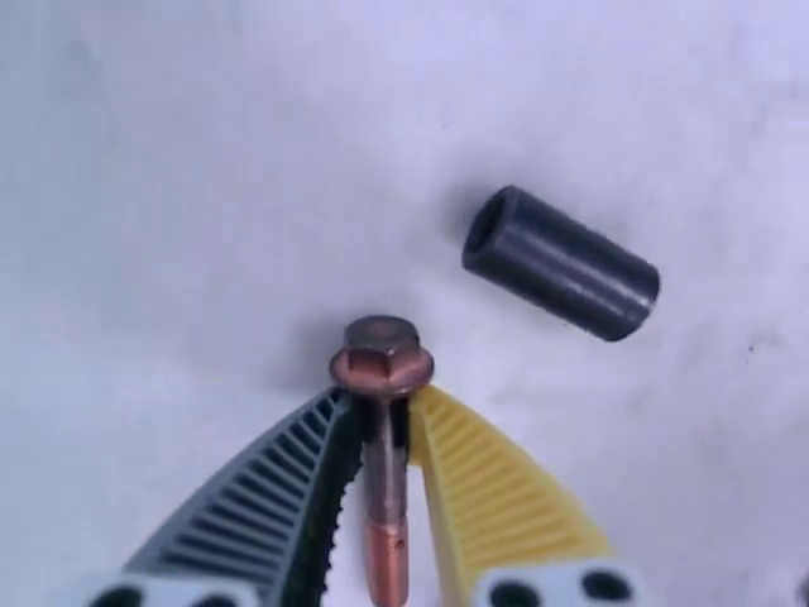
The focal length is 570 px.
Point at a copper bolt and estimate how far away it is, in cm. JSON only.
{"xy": [382, 358], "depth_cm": 11.1}
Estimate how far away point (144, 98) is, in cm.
11.1
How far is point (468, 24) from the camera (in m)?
0.110
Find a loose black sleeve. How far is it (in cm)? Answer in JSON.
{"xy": [559, 264], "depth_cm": 11.1}
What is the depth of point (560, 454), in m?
0.142
